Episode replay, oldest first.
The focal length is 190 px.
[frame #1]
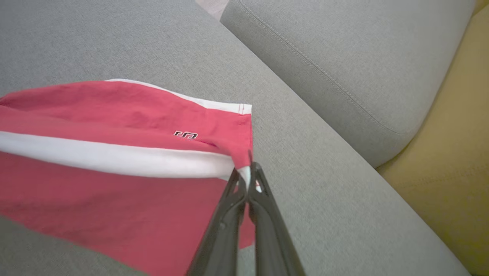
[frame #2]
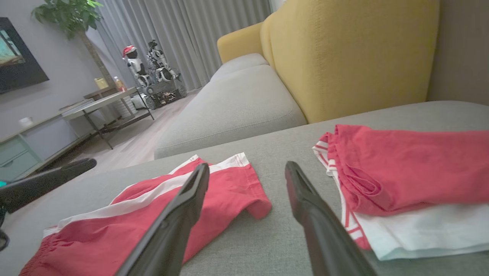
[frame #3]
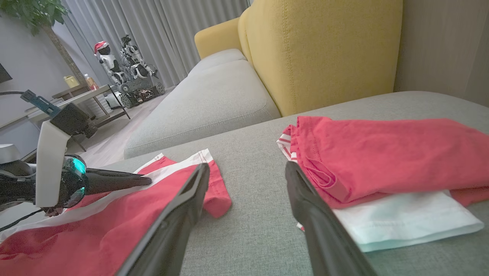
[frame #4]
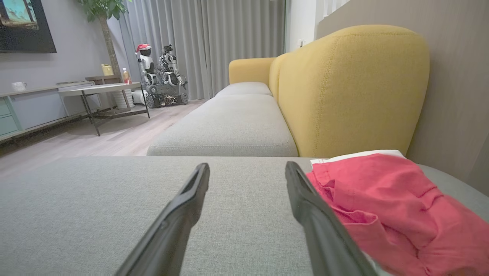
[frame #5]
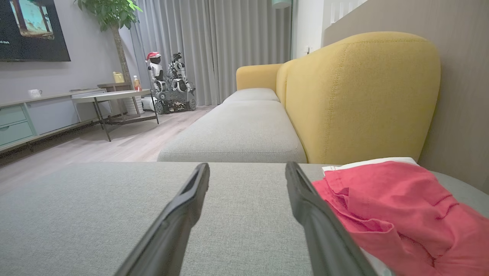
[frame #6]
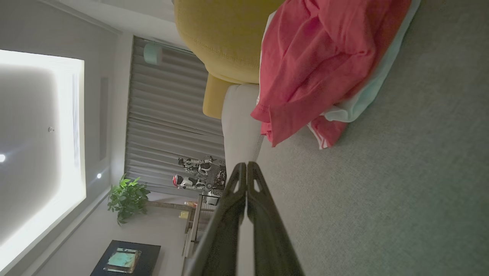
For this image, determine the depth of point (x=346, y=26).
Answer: approximately 132 millimeters
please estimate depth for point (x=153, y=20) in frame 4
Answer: approximately 3278 millimeters
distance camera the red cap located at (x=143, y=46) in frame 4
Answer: approximately 3289 millimeters
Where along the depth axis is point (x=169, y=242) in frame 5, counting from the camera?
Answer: approximately 63 millimeters
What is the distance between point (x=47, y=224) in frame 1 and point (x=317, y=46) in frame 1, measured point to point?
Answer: approximately 522 millimeters
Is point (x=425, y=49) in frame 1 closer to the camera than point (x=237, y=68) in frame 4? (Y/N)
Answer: Y
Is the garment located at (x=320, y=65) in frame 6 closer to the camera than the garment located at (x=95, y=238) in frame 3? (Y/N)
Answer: Y
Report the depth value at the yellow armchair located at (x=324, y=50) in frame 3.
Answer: approximately 440 millimeters
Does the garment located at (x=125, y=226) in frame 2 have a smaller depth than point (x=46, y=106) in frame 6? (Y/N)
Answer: Y
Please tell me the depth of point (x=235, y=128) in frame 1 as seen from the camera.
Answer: approximately 256 millimeters
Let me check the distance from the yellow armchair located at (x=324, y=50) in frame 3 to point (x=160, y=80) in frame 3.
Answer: approximately 3623 millimeters
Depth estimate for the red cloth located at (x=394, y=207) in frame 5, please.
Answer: approximately 179 millimeters
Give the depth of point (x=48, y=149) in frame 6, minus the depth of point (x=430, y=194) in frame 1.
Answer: 1893 millimeters
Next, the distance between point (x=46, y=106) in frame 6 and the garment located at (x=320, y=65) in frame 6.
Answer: approximately 3081 millimeters
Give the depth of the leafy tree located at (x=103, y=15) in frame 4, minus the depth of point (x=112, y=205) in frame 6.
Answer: -558 millimeters
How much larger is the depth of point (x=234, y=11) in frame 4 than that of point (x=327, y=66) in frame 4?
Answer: approximately 2746 millimeters
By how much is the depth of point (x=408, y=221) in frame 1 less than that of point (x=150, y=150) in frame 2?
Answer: 1325 millimeters
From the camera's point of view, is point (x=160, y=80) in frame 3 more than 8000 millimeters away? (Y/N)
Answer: N
